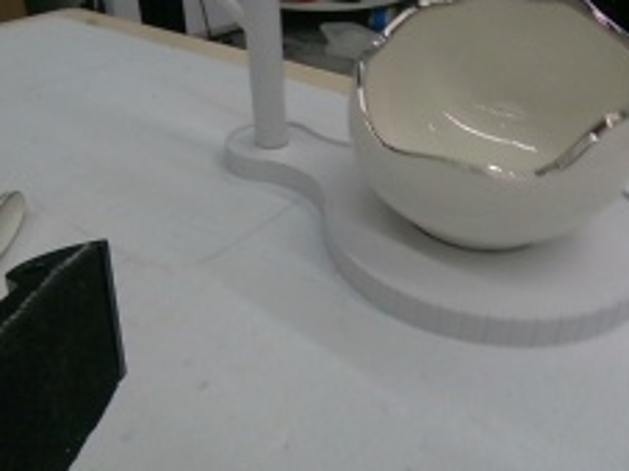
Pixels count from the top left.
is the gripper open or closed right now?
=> can't tell from this view
dist pixel (461, 361) to the white egg-shaped bowl located at (502, 114) in centimeters? Reply in plain English.
=> roughly 14.3 centimeters
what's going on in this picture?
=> a cream bowl with a wavy silver rim sits on a white curvy base with an upright post, on a white-topped table, with a dark piece that looks like a gripper finger at the lower left.
Please tell me the depth of pixel (253, 187) as seen from the camera. In centimeters, please. Reply in plain English.
=> It's 35.8 centimeters away.
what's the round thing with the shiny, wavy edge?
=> it's a bowl.
